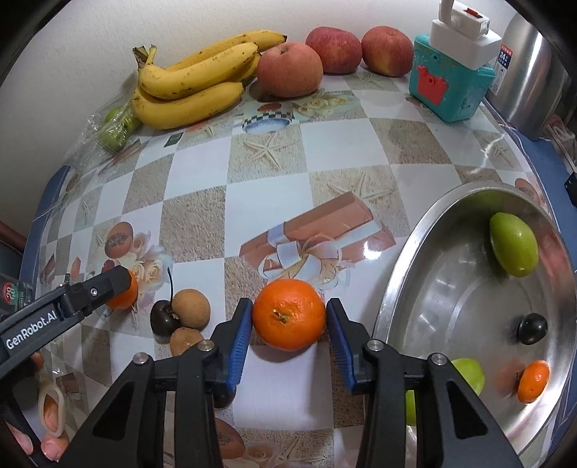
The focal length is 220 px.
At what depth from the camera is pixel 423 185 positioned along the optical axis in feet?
0.476

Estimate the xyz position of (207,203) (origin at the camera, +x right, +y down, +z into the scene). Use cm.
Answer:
(-6.5, -3.6, 17.0)

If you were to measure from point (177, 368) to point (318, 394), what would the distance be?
0.292 ft

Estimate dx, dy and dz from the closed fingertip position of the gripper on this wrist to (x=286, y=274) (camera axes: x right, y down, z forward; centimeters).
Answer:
(-0.2, -1.9, 1.3)

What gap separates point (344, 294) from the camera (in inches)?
5.21

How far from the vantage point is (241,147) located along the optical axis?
185 mm

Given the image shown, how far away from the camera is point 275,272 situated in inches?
5.65

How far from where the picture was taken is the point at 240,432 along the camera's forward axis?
0.110 meters

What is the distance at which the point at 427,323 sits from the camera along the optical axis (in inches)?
4.55

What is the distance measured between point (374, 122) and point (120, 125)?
12.91 inches

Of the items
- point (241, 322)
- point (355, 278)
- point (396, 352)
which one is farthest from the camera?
point (355, 278)

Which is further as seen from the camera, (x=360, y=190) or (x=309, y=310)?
(x=360, y=190)

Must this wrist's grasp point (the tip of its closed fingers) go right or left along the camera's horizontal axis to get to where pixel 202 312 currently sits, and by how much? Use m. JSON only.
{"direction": "left", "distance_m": 0.055}

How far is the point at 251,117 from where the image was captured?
200 mm

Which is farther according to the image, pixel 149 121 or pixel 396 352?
pixel 149 121

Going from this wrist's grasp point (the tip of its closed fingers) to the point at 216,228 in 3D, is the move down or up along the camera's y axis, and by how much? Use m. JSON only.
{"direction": "up", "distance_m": 0.051}

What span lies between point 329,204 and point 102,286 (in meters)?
0.168

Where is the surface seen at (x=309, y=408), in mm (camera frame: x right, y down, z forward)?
(14, 101, 111)

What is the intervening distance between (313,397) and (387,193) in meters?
0.149

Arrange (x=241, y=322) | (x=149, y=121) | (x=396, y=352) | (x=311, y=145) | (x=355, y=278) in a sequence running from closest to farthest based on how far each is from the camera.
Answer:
(x=396, y=352) → (x=241, y=322) → (x=355, y=278) → (x=311, y=145) → (x=149, y=121)

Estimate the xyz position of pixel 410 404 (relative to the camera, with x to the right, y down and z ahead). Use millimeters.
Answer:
(69, 88, 86)

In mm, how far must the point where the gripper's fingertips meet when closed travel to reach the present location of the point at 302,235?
49

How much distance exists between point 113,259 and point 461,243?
308 millimetres

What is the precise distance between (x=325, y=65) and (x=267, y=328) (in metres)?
0.286

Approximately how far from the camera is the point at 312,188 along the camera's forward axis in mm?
159

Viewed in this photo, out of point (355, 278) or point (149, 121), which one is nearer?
point (355, 278)

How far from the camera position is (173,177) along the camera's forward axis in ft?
0.619
